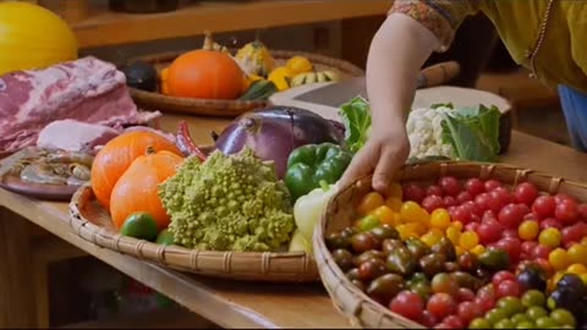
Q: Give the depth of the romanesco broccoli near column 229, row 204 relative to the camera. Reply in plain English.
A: That's 2.53 m.
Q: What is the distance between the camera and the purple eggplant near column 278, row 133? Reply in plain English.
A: It's 2.76 m away.
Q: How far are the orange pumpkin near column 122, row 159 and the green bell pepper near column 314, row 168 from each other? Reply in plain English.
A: ~0.31 m
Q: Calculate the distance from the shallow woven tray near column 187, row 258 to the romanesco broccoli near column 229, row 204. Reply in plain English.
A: Roughly 0.10 m in a straight line.
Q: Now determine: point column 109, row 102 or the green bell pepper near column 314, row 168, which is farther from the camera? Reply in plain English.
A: point column 109, row 102
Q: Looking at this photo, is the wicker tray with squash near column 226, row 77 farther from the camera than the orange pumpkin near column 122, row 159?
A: Yes
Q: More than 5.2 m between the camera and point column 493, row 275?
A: No
